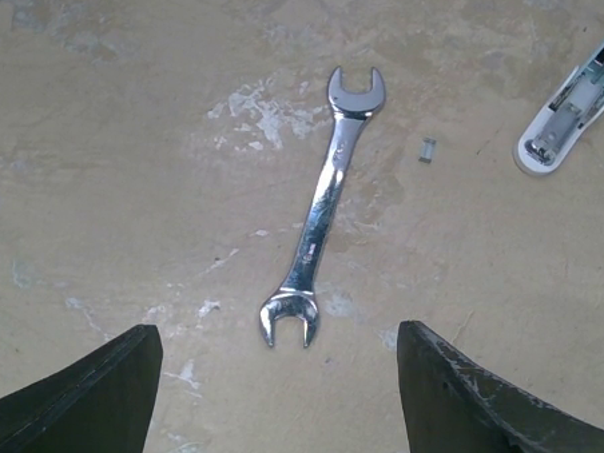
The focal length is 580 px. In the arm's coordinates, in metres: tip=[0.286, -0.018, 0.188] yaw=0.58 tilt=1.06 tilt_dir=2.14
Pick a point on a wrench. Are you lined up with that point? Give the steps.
Wrench: at (290, 301)
Going straight down, the gripper lands at: (289, 353)
Offset right in the image: about 0.001 m
Offset up in the image: about 0.029 m
Image right, in the arm's axes = (cos(yaw), sin(yaw)) = (cos(0.58), sin(0.58)) = (0.836, 0.548)
Image up, in the arm's axes = (-sin(yaw), cos(yaw)) = (-0.548, 0.836)
Move = offset right * image right + offset up * image up = 0.001 * (0.836, 0.548) + 0.029 * (-0.548, 0.836) = (-0.015, 0.025) m
Goal = tip + move = (0.286, -0.018) + (-0.015, 0.025) = (0.271, 0.007) m
Length of the move = sqrt((-0.015)^2 + 0.025^2) = 0.029 m
Lined up (within 0.02 m)? 0.029 >= 0.02, so no
